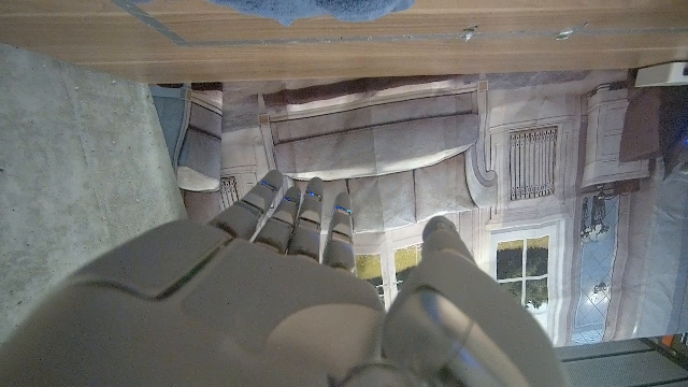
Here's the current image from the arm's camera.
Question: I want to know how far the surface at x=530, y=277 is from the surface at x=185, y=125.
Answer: 108.1 cm

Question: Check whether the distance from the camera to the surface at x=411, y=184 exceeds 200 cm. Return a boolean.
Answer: false

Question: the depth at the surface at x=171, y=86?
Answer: 57.8 cm

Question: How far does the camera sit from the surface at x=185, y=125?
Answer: 58.7 cm

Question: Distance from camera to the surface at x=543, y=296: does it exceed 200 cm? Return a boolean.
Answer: false

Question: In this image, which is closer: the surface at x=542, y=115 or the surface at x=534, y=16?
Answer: the surface at x=534, y=16

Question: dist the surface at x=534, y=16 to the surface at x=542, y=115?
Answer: 46.1 cm

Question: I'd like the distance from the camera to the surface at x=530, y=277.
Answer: 76.0 cm

